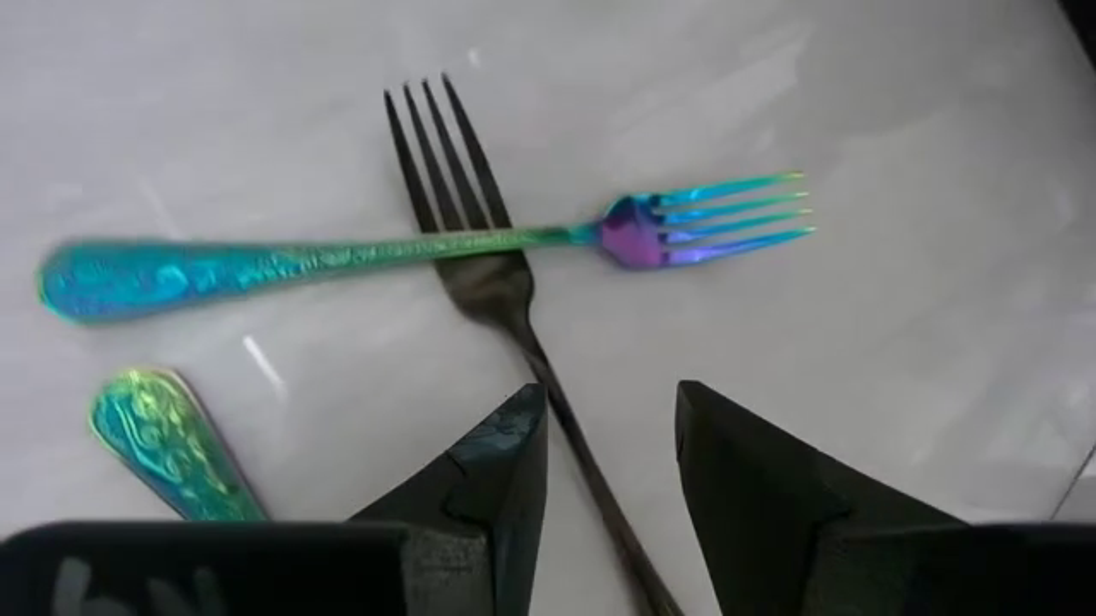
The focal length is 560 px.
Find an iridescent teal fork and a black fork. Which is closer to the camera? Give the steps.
Iridescent teal fork: pixel (108, 279), depth ≈ 13.0 cm
Black fork: pixel (488, 281), depth ≈ 16.0 cm
Depths: 13.0 < 16.0
Answer: iridescent teal fork
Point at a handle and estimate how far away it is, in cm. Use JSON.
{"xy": [149, 421], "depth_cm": 12.9}
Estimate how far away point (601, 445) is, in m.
0.168
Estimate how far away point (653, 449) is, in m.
0.173
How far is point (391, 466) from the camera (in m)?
0.148
